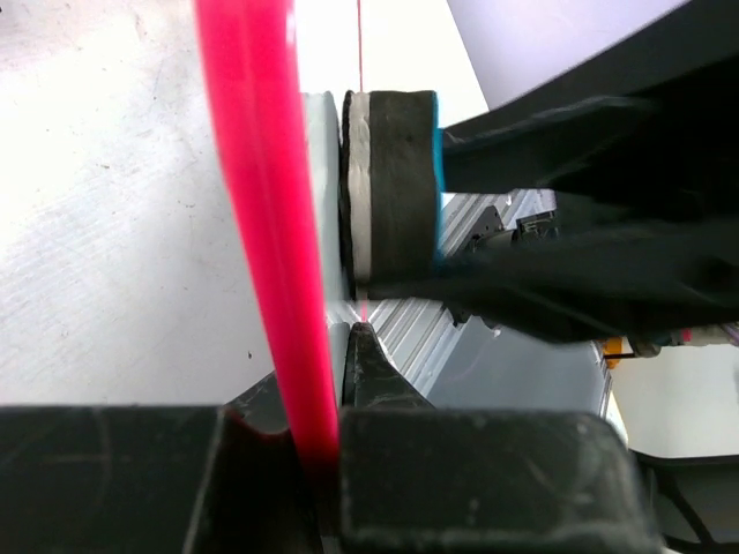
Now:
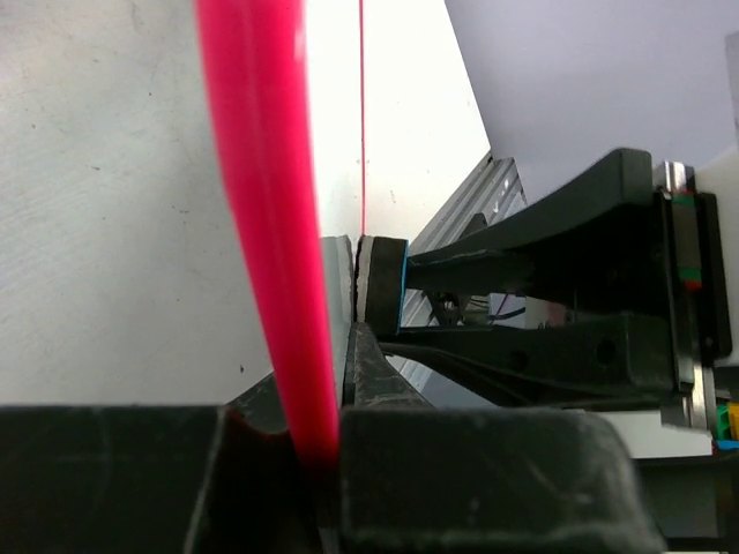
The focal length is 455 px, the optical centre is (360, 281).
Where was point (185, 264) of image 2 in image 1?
[191, 255]
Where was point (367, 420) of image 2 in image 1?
on the gripper
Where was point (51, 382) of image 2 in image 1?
[67, 362]
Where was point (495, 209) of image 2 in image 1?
[508, 203]
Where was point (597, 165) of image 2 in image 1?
moved
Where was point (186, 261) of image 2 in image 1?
[192, 252]
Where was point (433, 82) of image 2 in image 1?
[437, 79]
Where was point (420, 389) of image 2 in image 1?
[433, 380]
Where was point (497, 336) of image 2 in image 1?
moved
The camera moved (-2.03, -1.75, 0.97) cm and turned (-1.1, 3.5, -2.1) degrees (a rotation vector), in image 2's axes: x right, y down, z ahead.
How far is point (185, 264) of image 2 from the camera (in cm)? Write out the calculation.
In image 1: (191, 255)
Lens distortion: small
Without the rotation = (191, 255) rotated by (1.1, -3.5, 2.1) degrees = (160, 239)
Shift in x = 160 - 185 = -25 px
Pixels from centre = 160 - 360 = -200 px
Depth = (focal length · move right - pixels from centre · move ahead) / shift = (455 · (-2.03) - (-200) · 0.97) / (-25) = (-923.65 - (-194)) / (-25) = -729.65 / (-25) = 29.2 cm
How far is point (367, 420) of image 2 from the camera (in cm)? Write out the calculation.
In image 1: it moves with the camera, so can't triangulate
Depth ≈ 3.8 cm
